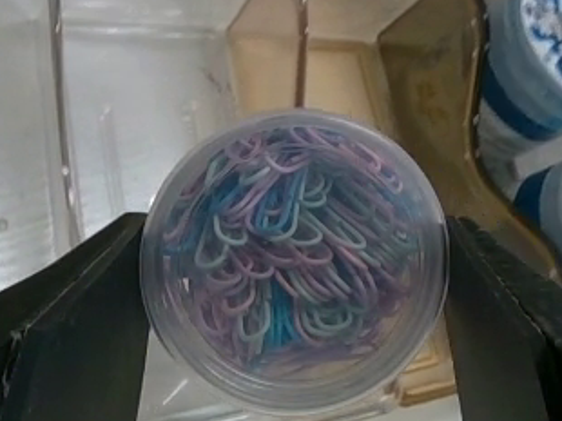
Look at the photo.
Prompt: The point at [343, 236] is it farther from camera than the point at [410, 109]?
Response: nope

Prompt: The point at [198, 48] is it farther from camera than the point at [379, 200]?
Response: yep

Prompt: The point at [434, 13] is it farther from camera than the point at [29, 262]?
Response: yep

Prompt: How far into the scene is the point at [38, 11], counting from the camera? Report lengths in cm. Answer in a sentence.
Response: The camera sees the point at [38, 11] at a depth of 25.7 cm.

